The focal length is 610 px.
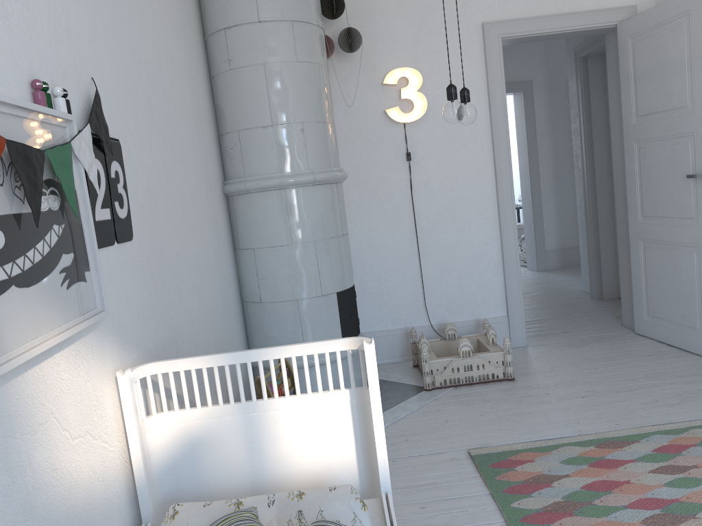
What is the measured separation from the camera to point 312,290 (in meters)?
3.47

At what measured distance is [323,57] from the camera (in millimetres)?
3523

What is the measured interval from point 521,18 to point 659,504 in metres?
3.02

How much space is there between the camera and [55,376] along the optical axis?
1.27 metres

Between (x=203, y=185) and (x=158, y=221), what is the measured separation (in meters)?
0.89

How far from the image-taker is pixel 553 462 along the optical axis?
2.50m

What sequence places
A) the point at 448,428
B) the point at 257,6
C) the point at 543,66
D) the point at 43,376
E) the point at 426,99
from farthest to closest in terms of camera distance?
the point at 543,66 → the point at 426,99 → the point at 257,6 → the point at 448,428 → the point at 43,376

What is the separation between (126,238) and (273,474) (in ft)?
2.65

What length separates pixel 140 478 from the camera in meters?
1.58

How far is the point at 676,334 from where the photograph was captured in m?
3.77

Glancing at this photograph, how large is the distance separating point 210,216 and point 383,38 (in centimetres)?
177

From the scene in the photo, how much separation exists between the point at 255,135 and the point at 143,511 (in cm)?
223

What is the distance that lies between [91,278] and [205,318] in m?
1.26

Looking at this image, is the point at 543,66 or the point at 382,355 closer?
the point at 382,355

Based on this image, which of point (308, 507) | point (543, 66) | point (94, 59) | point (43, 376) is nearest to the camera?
point (43, 376)

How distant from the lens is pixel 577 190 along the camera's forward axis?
220 inches

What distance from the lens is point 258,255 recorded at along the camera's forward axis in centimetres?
346

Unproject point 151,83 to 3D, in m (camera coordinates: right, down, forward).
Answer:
(-0.75, -0.69, 2.28)

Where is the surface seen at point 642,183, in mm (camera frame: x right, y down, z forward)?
(1868, -540, 3901)

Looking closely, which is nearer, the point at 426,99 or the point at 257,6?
the point at 257,6

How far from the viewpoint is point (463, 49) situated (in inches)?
156

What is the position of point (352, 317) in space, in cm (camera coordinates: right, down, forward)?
(1, 30, 368)
